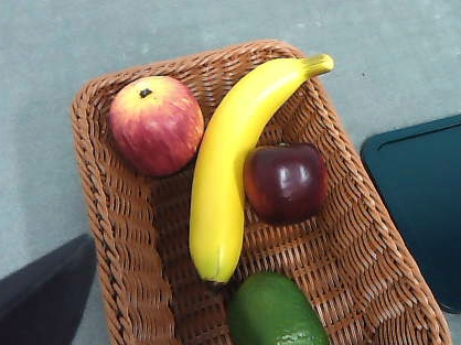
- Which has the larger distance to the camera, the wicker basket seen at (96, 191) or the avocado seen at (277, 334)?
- The farther one is the wicker basket.
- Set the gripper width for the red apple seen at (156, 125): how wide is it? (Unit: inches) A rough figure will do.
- 3 inches or so.
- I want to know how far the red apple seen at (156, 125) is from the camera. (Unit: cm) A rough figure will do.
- It's 37 centimeters away.
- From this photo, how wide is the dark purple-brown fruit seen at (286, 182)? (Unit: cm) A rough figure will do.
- It's about 6 centimeters across.
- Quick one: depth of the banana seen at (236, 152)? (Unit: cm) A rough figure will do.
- 39 centimeters.
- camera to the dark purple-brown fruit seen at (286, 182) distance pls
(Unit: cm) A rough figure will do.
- 36 centimeters, roughly.
